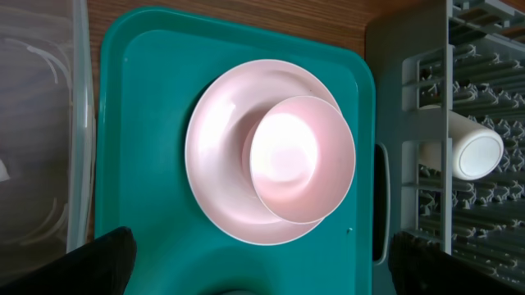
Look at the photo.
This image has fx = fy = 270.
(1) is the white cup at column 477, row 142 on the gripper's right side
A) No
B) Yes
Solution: B
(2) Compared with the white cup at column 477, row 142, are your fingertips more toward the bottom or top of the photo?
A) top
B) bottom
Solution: B
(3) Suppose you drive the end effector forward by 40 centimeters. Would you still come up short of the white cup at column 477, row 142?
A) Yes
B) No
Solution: B
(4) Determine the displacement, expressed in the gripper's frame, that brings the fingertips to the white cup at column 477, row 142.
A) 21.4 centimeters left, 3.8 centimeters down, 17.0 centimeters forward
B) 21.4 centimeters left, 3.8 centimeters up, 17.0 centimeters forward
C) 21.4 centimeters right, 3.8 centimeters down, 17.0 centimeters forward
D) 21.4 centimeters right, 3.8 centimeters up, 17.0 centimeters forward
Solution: C
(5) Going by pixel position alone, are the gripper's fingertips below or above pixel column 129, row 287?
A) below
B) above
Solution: B
